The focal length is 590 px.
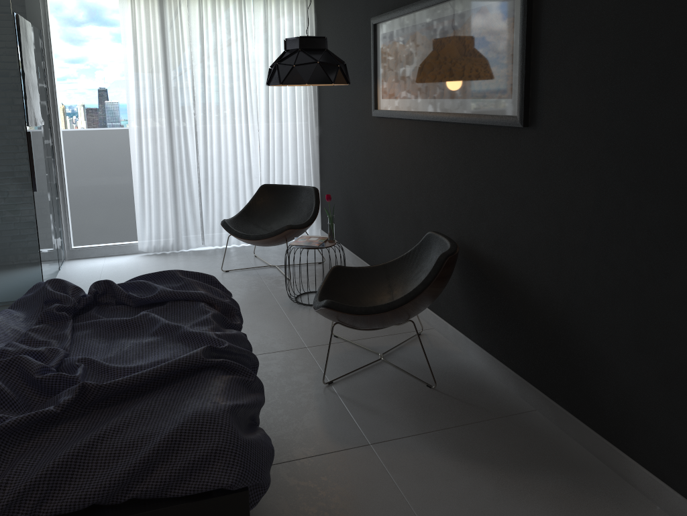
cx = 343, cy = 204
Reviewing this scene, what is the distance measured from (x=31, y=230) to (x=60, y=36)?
6.47 ft

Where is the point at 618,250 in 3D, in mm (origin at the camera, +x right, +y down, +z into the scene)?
(1055, 176, 2271)

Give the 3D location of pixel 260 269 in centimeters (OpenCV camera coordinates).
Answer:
(-73, 56, 523)

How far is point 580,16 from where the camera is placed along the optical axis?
2378 mm

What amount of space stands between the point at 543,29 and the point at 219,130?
3.79 meters

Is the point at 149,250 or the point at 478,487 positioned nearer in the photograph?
the point at 478,487

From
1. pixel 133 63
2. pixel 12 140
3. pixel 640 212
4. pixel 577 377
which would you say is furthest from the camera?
pixel 133 63

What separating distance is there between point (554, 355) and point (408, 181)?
5.57 feet

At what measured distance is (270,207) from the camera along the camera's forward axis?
5.51m

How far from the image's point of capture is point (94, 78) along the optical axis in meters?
5.50

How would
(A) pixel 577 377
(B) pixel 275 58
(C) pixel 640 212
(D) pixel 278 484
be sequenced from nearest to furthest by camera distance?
(C) pixel 640 212 → (D) pixel 278 484 → (A) pixel 577 377 → (B) pixel 275 58

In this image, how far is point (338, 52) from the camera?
533 cm

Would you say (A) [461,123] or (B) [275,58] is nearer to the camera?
(A) [461,123]

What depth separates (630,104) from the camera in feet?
7.10

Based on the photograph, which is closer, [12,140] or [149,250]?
[12,140]

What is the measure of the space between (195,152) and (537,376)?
4.00 metres

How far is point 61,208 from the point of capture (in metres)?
5.52

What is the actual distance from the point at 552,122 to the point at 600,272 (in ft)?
2.21

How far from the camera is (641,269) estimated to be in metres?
2.17

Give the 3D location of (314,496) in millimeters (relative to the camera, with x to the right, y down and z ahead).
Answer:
(-108, 1104, 2245)

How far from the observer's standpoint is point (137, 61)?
5.42 m

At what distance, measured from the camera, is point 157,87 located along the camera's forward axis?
5.56 metres

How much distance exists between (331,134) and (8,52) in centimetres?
275
